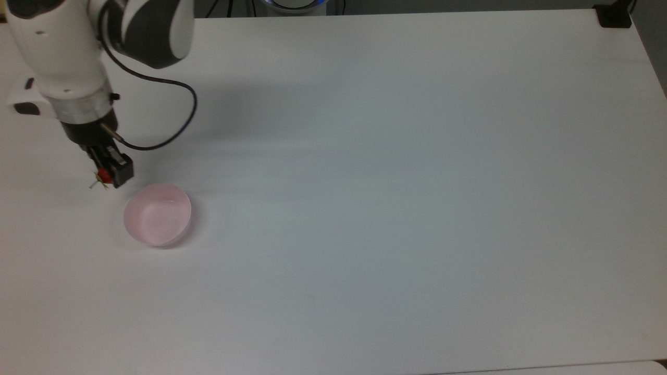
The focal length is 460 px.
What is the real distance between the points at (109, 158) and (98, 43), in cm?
19.9
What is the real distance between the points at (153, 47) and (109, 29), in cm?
6.0
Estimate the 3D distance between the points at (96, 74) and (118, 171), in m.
0.163
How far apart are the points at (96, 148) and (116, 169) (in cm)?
4.6
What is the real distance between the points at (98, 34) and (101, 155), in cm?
20.0
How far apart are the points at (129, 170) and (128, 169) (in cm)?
0.5
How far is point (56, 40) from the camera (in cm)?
53.0
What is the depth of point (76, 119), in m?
0.630
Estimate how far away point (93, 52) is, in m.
0.581
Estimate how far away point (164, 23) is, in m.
0.582
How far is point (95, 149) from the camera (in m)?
0.713
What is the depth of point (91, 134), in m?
0.669
